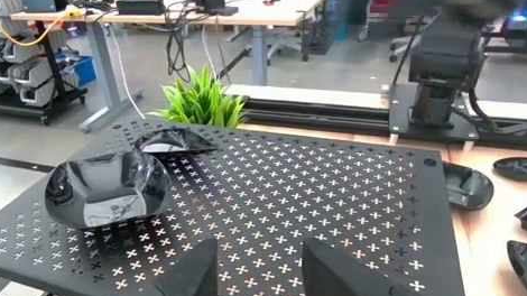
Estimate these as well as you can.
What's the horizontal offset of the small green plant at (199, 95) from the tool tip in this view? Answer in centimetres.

My estimate is 4.7 cm to the left.

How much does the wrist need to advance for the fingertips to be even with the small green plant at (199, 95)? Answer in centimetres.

Roughly 34.7 cm.

